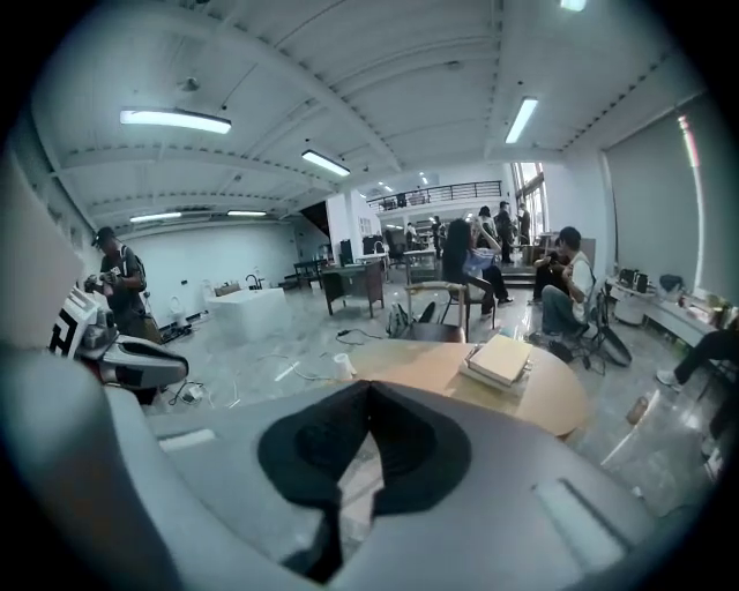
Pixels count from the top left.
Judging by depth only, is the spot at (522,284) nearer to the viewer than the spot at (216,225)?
Yes.
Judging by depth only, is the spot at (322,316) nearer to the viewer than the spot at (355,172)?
Yes.
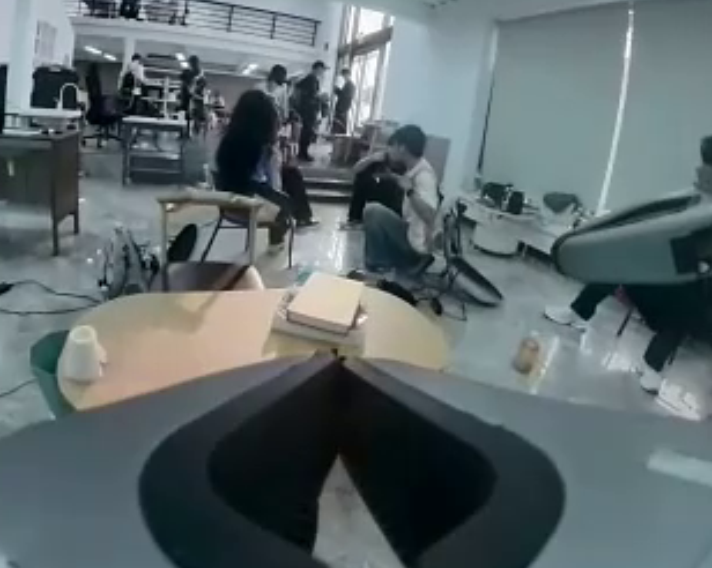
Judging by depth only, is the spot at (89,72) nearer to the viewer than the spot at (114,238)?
No.
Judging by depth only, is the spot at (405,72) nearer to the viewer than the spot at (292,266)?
No.
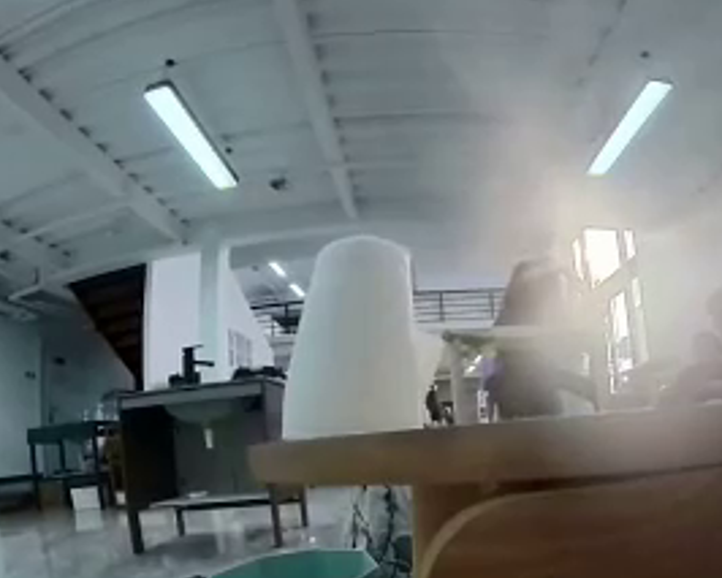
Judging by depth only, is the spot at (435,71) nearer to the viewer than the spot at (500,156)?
Yes.
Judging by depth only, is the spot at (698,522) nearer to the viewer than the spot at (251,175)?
Yes.
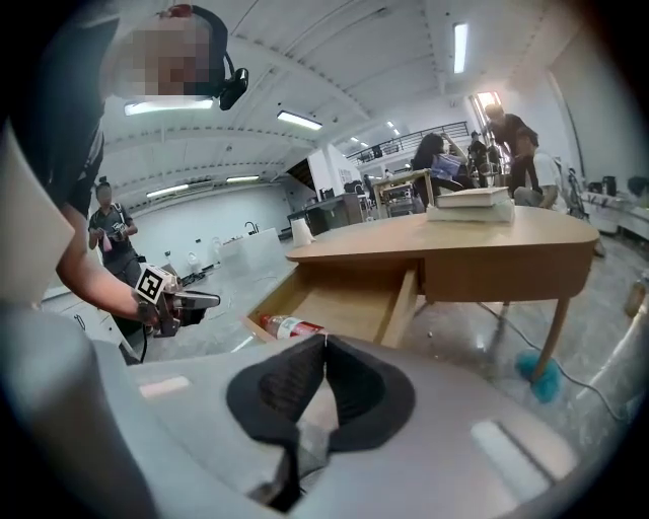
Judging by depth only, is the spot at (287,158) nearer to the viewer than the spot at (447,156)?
No.
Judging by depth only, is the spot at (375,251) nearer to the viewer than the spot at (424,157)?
Yes.
